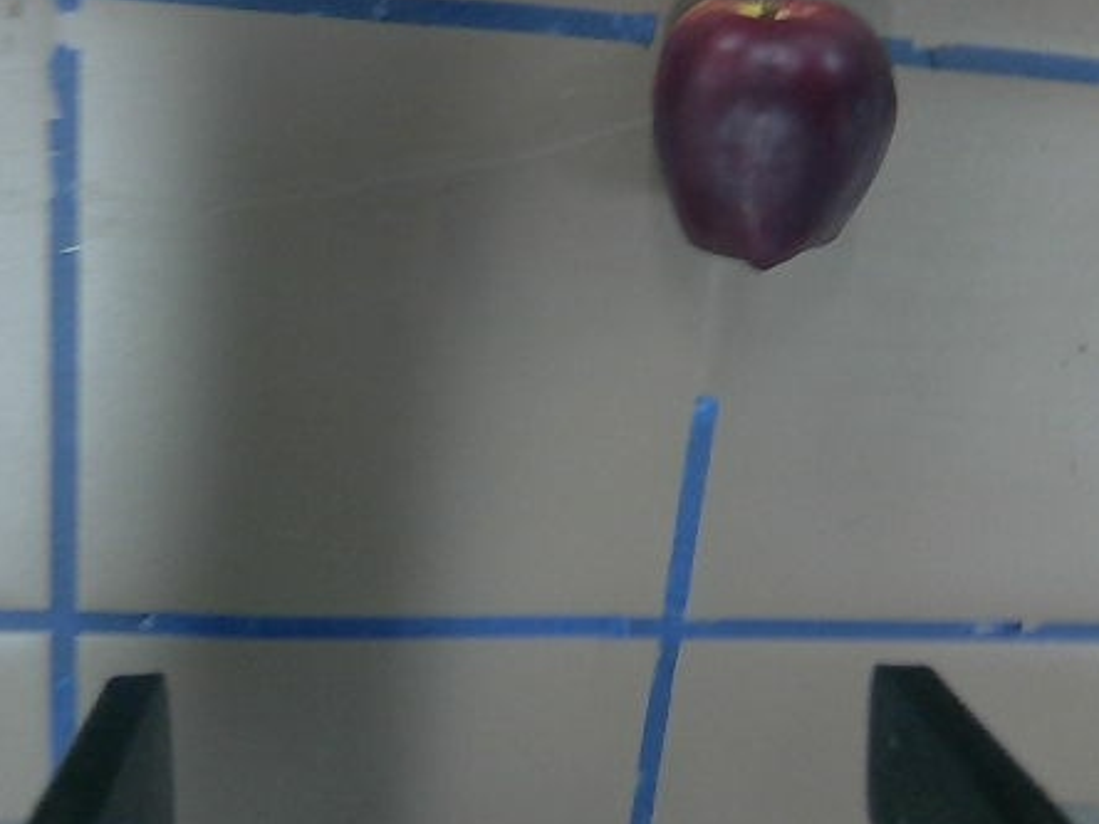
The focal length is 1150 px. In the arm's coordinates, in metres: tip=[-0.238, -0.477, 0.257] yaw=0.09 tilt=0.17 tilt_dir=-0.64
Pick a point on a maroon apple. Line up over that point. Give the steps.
Maroon apple: pixel (775, 90)
Going straight down, the gripper lands at: (367, 279)
Offset right in the image ≈ 0.121 m
Offset up in the image ≈ 0.068 m
Image right, in the arm's axes = (cos(yaw), sin(yaw)) = (cos(0.09), sin(0.09)) = (0.996, 0.090)
Image up, in the arm's axes = (-sin(yaw), cos(yaw)) = (-0.090, 0.996)
Move = offset right × image right + offset up × image up = 0.121 × (0.996, 0.090) + 0.068 × (-0.090, 0.996) = (0.114, 0.079) m
Goal = tip + move = (-0.238, -0.477) + (0.114, 0.079) = (-0.124, -0.398) m
Length of the move = √(0.114² + 0.079²) = 0.139 m
Lined up before moving (within 0.02 m)? 0.139 ≥ 0.02, so no
